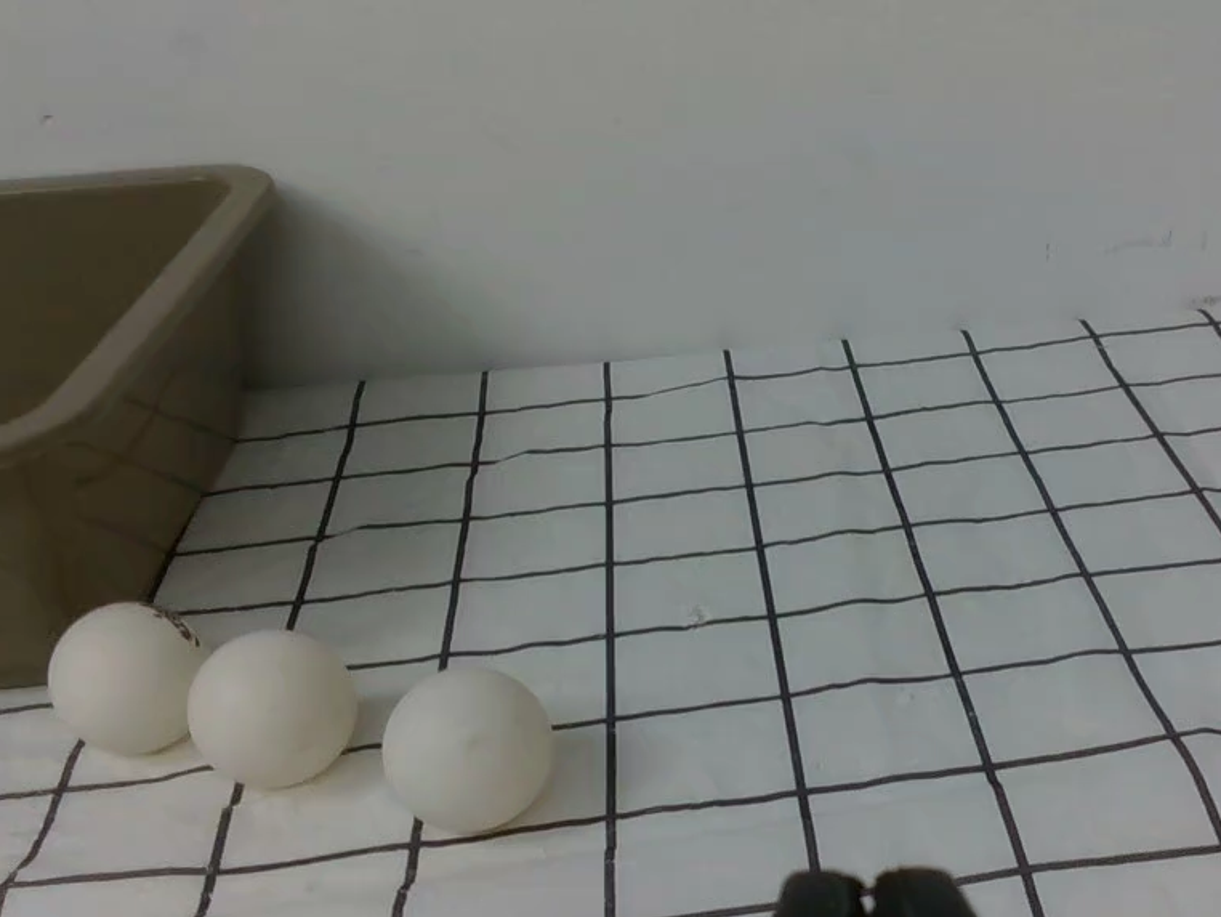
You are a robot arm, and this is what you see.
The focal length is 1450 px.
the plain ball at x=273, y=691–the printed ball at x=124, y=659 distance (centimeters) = 4.5
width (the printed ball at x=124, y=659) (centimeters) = 3.5
